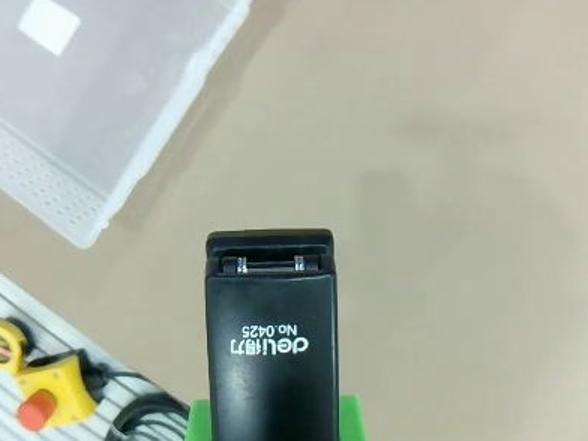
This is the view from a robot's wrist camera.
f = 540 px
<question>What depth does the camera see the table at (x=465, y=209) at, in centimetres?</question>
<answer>Around 41.6 centimetres.</answer>
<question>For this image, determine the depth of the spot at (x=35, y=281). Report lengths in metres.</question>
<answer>I'd estimate 0.450 metres.</answer>
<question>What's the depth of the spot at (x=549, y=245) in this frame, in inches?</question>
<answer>The camera is 16.5 inches from the spot at (x=549, y=245).</answer>
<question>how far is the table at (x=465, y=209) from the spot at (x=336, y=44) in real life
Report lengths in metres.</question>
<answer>About 0.161 metres apart.</answer>
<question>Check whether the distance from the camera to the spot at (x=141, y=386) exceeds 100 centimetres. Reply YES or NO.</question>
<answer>NO.</answer>
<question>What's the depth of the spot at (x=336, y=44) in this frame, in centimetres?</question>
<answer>About 39.6 centimetres.</answer>
